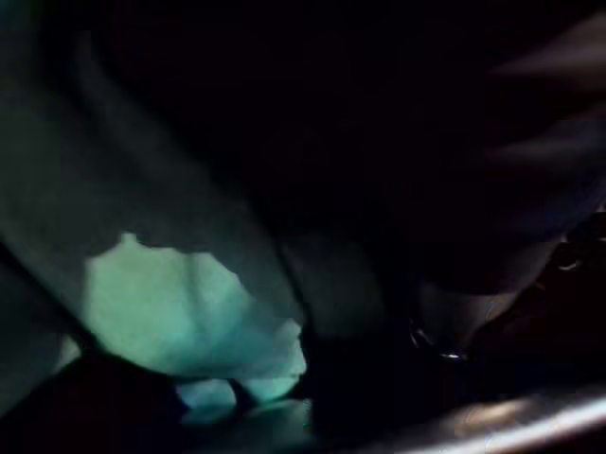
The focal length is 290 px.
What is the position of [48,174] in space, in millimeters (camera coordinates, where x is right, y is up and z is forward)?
(-63, 15, 70)

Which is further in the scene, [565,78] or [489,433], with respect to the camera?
[489,433]

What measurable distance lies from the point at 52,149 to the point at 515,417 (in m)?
0.12

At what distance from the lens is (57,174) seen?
0.07 m

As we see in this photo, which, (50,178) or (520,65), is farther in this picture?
(50,178)

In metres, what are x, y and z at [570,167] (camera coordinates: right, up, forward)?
(0.041, 0.011, 0.045)

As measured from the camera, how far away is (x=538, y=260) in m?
0.06

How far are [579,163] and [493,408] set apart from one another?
0.05m

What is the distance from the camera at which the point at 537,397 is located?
60 mm

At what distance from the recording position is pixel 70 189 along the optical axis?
7.1 cm

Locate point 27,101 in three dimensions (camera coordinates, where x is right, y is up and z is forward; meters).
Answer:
(-0.067, 0.032, 0.067)

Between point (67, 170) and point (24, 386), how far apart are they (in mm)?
55

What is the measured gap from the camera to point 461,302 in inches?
2.74

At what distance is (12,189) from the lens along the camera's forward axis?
69mm

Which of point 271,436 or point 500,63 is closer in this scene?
point 500,63

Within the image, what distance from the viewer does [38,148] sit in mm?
69

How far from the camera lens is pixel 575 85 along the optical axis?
0.124 ft

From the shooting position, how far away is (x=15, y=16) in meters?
0.06

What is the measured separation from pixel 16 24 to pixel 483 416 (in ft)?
0.45
